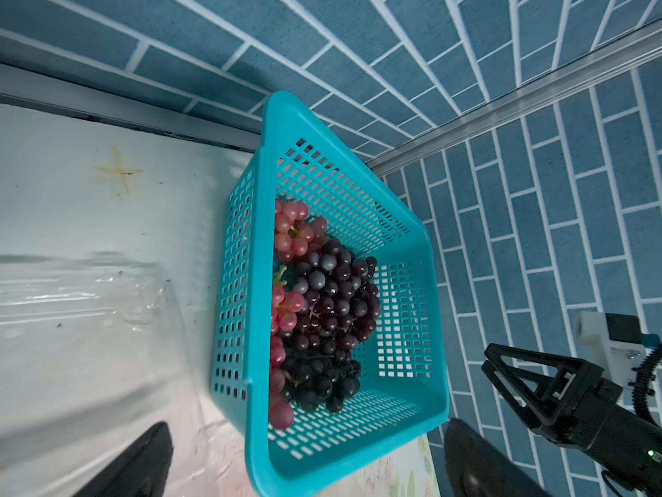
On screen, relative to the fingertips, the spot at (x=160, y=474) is lower.
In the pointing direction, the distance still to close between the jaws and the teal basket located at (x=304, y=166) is 223 mm.
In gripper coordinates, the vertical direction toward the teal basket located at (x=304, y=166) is up.
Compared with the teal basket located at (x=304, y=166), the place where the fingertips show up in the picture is lower.
